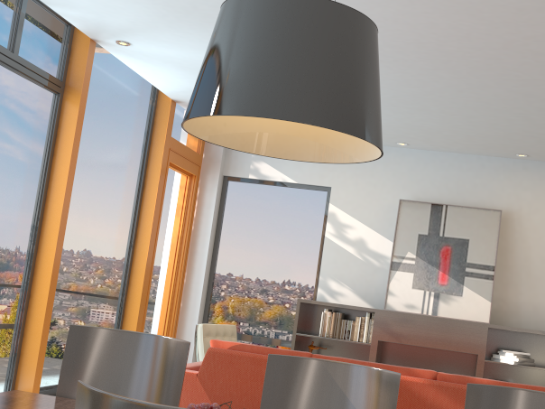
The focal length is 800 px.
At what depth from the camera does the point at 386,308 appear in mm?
9133

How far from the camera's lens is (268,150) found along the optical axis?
8.28 feet

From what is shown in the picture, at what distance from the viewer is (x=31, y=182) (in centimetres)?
676

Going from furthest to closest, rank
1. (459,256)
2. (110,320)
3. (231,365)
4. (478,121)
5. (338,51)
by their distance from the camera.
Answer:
(459,256) > (110,320) > (478,121) > (231,365) > (338,51)

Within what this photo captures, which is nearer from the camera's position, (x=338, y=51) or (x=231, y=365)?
(x=338, y=51)

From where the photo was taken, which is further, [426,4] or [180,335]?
[180,335]

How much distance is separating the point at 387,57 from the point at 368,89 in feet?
14.3

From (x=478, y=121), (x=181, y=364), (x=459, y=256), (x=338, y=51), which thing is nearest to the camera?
(x=338, y=51)

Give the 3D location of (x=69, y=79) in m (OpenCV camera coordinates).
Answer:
(-1.75, -1.07, 7.06)

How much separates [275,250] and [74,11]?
4440 millimetres

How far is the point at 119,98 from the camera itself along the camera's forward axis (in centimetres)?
816

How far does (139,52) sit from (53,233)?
1.77 metres

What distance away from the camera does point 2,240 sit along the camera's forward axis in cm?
645

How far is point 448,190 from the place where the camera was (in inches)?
375

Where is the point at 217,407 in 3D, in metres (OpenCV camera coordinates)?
(-0.15, 0.56, 2.20)

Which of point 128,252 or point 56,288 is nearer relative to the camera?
point 56,288

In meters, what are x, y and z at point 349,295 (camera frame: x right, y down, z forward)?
(0.93, 1.10, 9.62)

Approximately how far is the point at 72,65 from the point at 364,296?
443 cm

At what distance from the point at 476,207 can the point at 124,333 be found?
702cm

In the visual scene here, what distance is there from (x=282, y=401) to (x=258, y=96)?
1.28m

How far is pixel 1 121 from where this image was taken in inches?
247

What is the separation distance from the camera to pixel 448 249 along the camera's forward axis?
9197 millimetres

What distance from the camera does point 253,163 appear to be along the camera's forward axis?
33.3 ft
